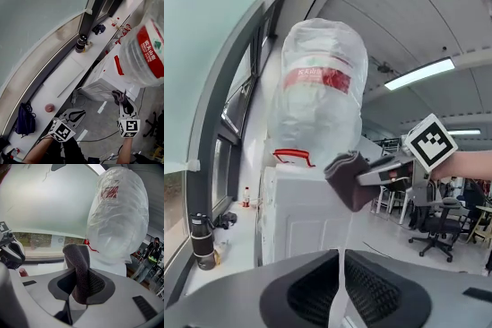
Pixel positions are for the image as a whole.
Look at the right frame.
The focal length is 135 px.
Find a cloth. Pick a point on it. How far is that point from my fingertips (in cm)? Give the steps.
Where the fingertips would meet: at (350, 244), depth ≈ 11.0 cm
Cloth: at (346, 180), depth ≈ 26.9 cm
Ahead = object depth - fingertip depth = 26.9 - 11.0 = 15.9 cm
Right of the fingertips ≈ 0.3 cm
Down from the fingertips ≈ -5.7 cm
Total distance = √(ahead² + right² + down²) = √(15.9² + 0.3² + (-5.7)²) = 16.9 cm
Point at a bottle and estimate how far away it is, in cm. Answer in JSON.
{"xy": [320, 86], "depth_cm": 28.5}
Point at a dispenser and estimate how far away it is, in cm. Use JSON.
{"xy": [298, 212], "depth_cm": 26.9}
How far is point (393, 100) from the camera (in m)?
2.907
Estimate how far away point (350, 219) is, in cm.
35.8
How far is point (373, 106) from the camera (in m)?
3.317
